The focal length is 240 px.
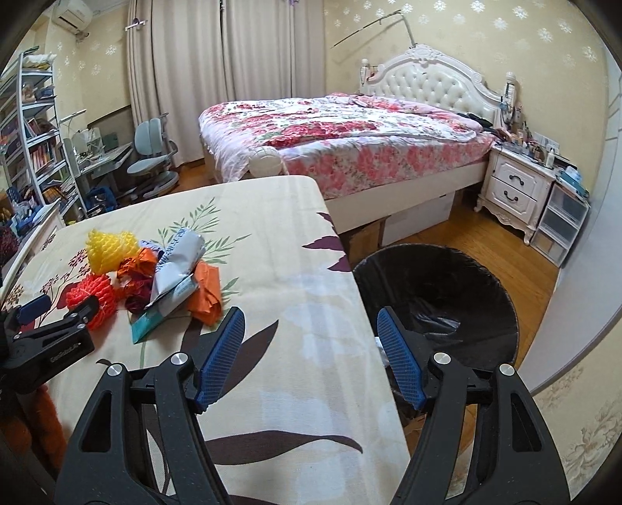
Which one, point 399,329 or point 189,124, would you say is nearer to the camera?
point 399,329

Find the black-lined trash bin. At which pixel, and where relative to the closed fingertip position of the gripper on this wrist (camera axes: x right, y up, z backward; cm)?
(440,296), offset (23.4, -4.7, -26.2)

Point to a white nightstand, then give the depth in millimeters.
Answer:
[513,189], 1183 millimeters

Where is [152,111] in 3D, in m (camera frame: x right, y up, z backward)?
(-1.778, 1.554, -1.905)

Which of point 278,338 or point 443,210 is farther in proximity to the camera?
point 443,210

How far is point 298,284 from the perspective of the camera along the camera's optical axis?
0.766ft

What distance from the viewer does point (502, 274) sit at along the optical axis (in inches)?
40.95

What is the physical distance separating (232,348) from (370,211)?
3.103ft

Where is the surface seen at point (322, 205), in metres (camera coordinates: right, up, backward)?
(0.016, 0.068, -0.358)

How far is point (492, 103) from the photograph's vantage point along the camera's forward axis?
1273mm

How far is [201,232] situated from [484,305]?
0.452m

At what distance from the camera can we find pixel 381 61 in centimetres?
209.6

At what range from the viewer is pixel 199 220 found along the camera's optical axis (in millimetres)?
333

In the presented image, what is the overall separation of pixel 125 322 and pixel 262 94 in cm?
306.2

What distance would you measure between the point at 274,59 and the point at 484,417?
3309 mm

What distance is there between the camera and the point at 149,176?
2.157 metres

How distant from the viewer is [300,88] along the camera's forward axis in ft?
8.652

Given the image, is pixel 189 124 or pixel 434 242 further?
pixel 189 124

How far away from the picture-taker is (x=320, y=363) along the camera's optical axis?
17.1cm
